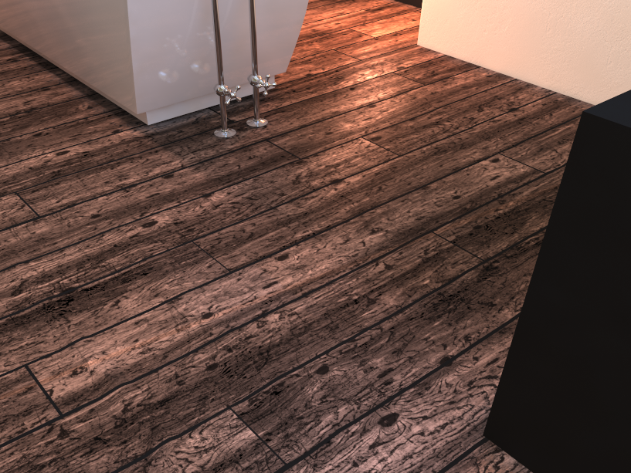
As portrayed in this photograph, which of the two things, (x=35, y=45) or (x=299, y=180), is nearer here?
(x=299, y=180)

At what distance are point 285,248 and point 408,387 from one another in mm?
630

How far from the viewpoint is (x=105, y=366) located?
1.64 metres

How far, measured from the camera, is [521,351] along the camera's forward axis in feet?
4.21

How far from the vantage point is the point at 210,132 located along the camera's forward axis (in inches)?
107

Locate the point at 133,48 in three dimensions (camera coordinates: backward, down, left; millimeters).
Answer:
(-2361, -651, 630)

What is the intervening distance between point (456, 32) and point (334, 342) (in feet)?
7.19

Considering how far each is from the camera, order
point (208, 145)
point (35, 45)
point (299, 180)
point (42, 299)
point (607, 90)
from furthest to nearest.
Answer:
point (35, 45), point (607, 90), point (208, 145), point (299, 180), point (42, 299)

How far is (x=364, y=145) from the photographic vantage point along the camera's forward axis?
2631mm

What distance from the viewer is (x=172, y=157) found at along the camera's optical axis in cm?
253

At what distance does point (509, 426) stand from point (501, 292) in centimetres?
55

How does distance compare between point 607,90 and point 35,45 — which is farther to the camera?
point 35,45

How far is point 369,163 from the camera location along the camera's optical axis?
251cm

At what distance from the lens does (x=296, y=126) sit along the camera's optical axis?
109 inches

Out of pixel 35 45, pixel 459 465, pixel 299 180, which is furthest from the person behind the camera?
pixel 35 45

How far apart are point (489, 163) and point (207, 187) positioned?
103cm

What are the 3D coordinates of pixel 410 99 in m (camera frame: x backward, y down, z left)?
(-3.01, -0.60, -0.41)

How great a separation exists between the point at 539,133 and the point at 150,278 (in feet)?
5.46

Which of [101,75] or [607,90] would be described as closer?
[101,75]

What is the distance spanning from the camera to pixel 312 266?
1.98m

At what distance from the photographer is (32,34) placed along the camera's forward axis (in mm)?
3142

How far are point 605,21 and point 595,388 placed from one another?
2085 millimetres

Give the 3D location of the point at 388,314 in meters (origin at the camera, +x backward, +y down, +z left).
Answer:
(-1.82, 0.21, -0.19)
